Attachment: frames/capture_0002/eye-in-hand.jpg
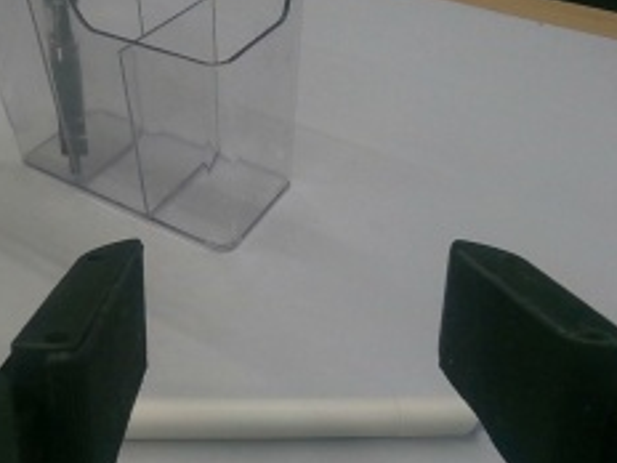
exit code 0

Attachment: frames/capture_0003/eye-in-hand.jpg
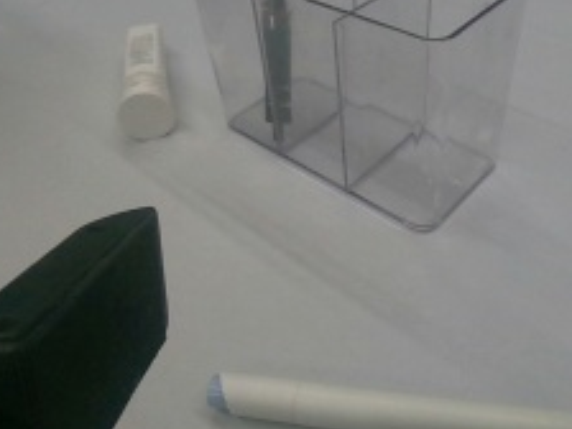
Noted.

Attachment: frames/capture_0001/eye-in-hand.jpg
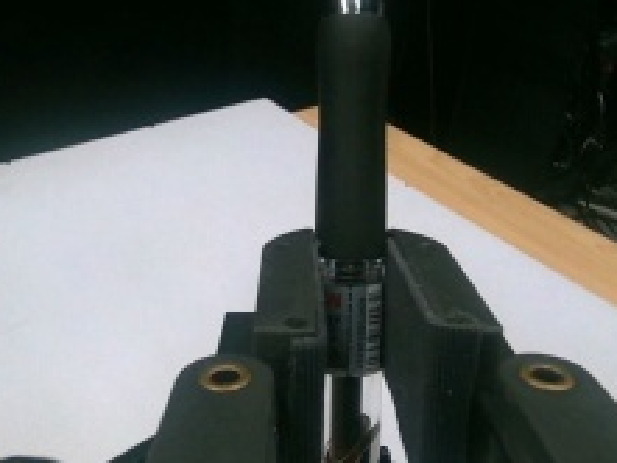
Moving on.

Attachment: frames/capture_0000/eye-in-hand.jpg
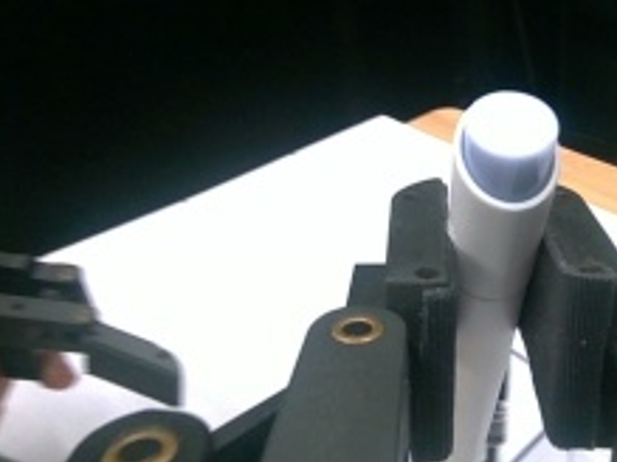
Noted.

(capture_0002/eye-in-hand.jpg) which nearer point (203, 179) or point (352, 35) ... point (203, 179)
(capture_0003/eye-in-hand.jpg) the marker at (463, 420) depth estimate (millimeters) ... 157
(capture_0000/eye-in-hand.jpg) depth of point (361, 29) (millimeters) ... 1266
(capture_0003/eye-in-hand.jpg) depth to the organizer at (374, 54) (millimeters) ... 181
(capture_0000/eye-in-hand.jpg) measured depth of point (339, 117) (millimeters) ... 1316
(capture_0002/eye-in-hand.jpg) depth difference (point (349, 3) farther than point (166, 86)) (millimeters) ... 240
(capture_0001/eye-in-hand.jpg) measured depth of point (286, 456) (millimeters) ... 75
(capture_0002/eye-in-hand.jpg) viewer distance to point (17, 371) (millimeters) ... 64
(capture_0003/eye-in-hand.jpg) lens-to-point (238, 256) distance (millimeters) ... 226
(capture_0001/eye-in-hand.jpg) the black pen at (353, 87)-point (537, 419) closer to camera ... point (537, 419)
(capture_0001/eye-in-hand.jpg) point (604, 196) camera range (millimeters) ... 1919
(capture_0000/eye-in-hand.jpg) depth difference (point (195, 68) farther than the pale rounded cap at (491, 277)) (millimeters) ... 1005
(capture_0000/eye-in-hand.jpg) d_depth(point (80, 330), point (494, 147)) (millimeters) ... 179
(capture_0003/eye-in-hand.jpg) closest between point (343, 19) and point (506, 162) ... point (343, 19)
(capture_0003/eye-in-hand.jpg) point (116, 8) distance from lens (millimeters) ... 404
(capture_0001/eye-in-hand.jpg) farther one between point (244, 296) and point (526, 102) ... point (526, 102)
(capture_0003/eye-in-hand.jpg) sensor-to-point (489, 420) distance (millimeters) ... 156
